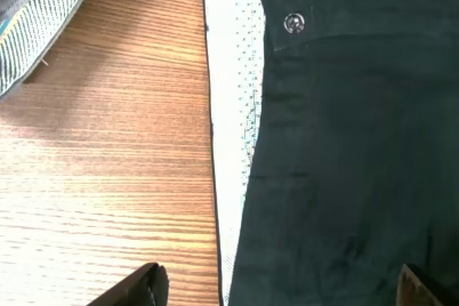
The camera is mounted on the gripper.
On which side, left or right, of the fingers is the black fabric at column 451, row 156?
right
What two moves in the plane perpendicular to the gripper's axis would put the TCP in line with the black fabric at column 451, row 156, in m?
right by 0.145 / down by 0.074
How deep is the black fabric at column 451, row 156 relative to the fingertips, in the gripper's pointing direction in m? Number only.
0.215
